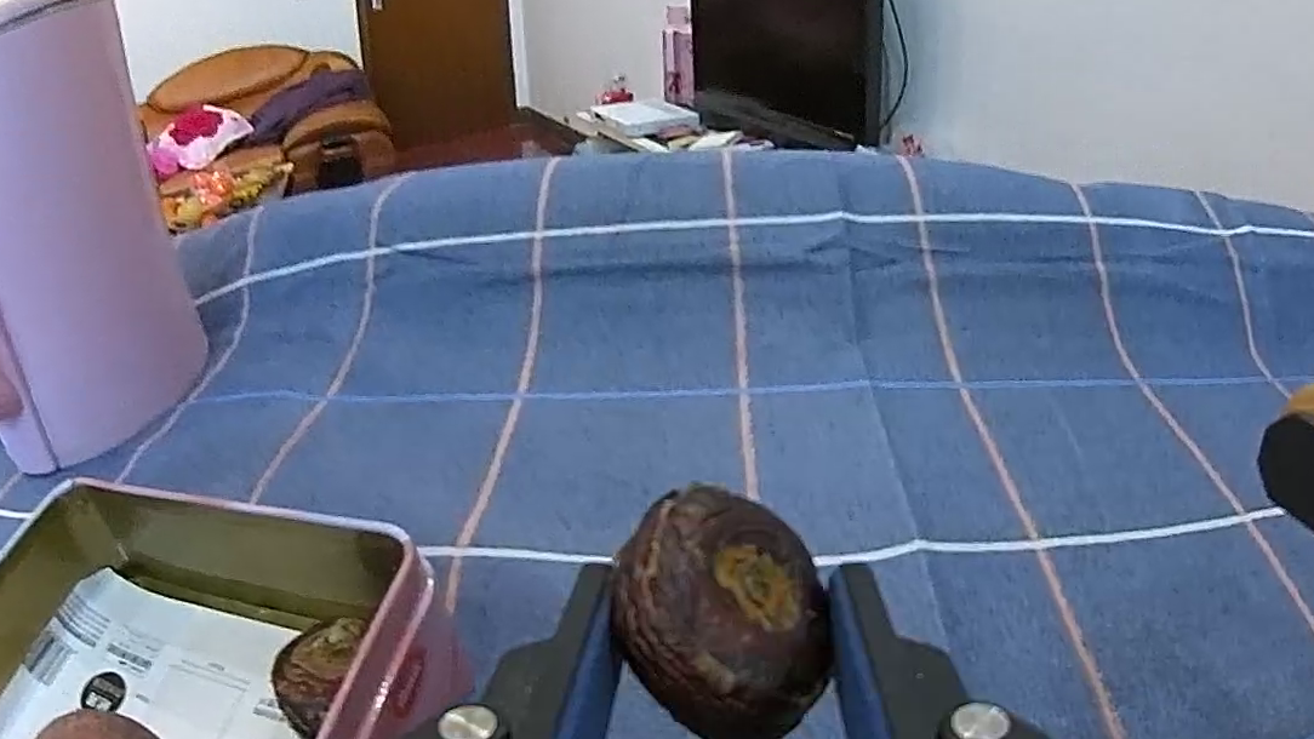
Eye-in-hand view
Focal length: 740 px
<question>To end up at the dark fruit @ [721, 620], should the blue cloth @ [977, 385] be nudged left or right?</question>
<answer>left</answer>
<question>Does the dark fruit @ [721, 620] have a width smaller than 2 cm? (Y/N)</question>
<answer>N</answer>
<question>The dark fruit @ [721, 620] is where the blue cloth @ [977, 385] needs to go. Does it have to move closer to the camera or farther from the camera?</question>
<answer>closer</answer>
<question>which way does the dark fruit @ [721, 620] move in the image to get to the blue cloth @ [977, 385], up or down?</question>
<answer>up</answer>
